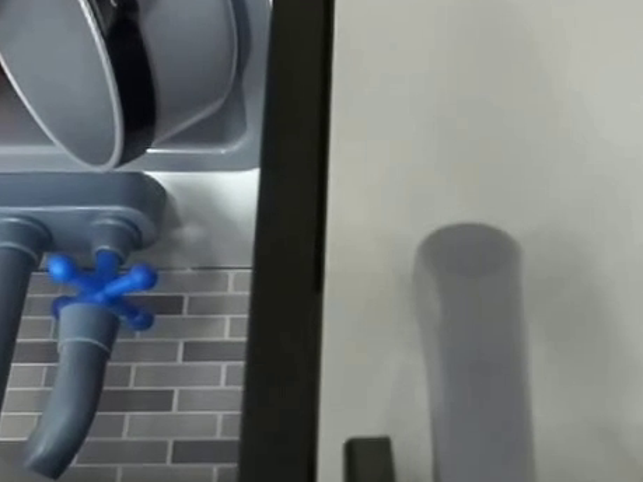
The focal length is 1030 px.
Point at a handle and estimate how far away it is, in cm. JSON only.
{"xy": [481, 404], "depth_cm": 15.7}
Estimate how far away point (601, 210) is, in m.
0.21
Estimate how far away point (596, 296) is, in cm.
19.7
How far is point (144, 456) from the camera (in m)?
0.47
